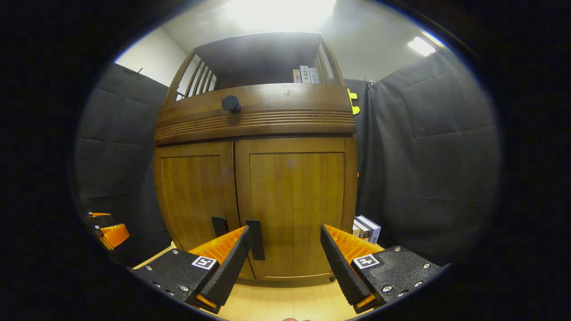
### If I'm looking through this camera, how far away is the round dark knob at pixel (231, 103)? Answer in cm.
27.0

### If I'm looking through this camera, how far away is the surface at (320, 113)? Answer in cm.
30.0

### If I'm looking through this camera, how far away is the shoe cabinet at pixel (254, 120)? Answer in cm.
30.1

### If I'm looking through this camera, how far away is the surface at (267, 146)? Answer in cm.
30.3

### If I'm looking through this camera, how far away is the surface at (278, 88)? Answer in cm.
30.2

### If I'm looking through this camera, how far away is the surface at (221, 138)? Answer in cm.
31.1

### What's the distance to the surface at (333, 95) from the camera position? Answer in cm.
30.1

